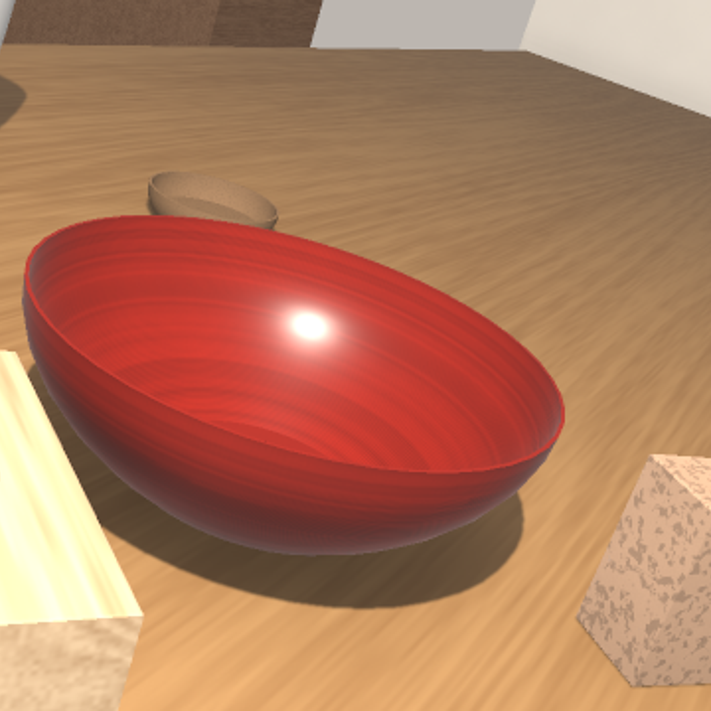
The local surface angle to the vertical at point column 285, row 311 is 35 degrees.
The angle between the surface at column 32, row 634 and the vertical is 0 degrees.
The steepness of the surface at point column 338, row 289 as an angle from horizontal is 72 degrees.
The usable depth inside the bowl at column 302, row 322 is 5.9 cm.
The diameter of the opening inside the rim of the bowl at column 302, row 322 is 17.0 cm.
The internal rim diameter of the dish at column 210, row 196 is 6.8 cm.
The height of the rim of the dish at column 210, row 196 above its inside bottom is 1.3 cm.
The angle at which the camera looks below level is 22 degrees.
